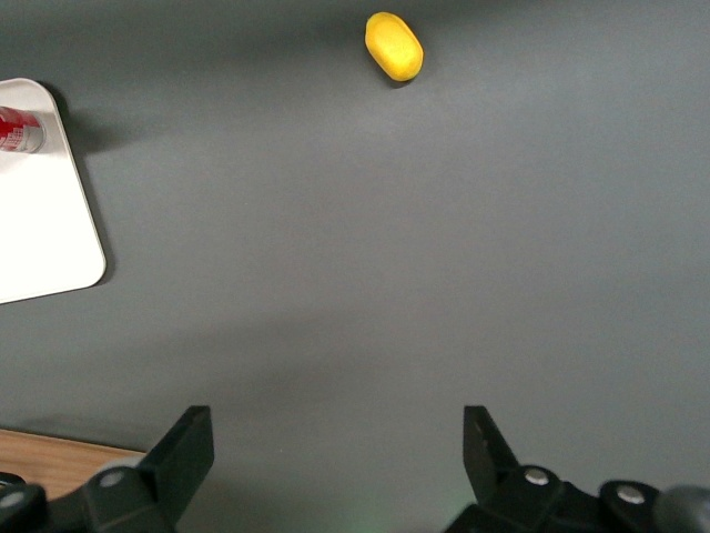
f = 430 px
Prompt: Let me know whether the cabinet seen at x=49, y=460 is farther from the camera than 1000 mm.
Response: no

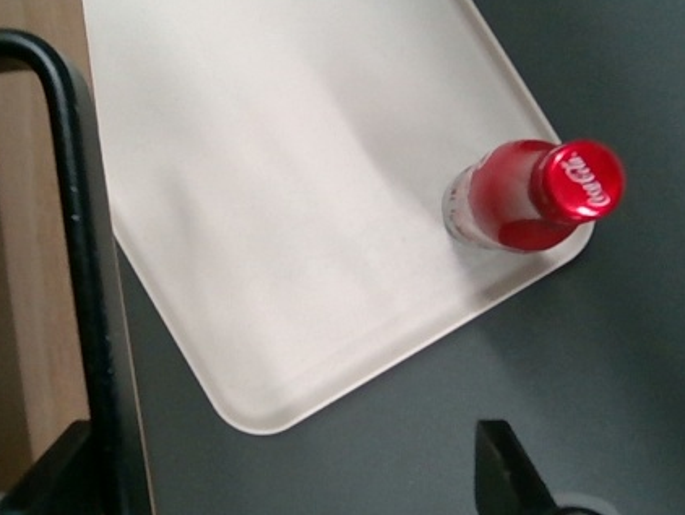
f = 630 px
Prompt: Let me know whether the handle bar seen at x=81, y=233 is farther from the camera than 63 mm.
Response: yes

